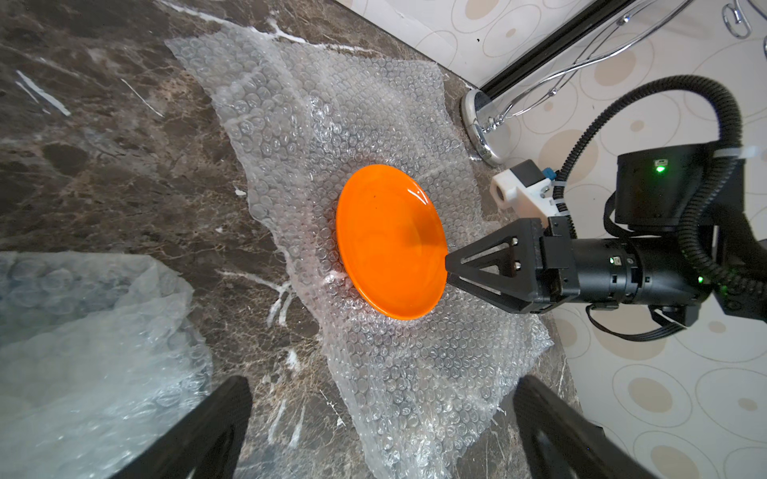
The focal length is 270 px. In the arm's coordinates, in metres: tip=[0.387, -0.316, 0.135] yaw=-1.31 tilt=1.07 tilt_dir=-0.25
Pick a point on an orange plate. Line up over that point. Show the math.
Orange plate: at (390, 245)
Going straight down, the gripper lands at: (261, 377)
Offset right in the image ~ 0.110 m
Offset up in the image ~ 0.114 m
Image right, in the arm's axes = (cos(yaw), sin(yaw)) = (cos(-1.31), sin(-1.31)) = (0.258, -0.966)
Image up, in the arm's axes = (-sin(yaw), cos(yaw)) = (0.966, 0.258)
Move = offset right * image right + offset up * image up = 0.110 * (0.258, -0.966) + 0.114 * (0.966, 0.258) = (0.139, -0.077) m
New position = tip + move = (0.387, -0.316) + (0.139, -0.077) = (0.526, -0.393) m
Length of the move = sqrt(0.139**2 + (-0.077)**2) = 0.159 m
Lined up to begin with (within 0.02 m)? 0.159 >= 0.02, so no
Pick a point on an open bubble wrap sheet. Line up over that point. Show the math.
Open bubble wrap sheet: at (332, 124)
Going straight down, the gripper lands at: (261, 377)
Offset right in the image ~ 0.032 m
Offset up in the image ~ 0.221 m
Image right, in the arm's axes = (cos(yaw), sin(yaw)) = (cos(-1.31), sin(-1.31)) = (0.258, -0.966)
Image up, in the arm's axes = (-sin(yaw), cos(yaw)) = (0.966, 0.258)
Move = offset right * image right + offset up * image up = 0.032 * (0.258, -0.966) + 0.221 * (0.966, 0.258) = (0.222, 0.026) m
New position = tip + move = (0.387, -0.316) + (0.222, 0.026) = (0.609, -0.290) m
Length of the move = sqrt(0.222**2 + 0.026**2) = 0.224 m
Lined up to begin with (within 0.02 m)? 0.224 >= 0.02, so no
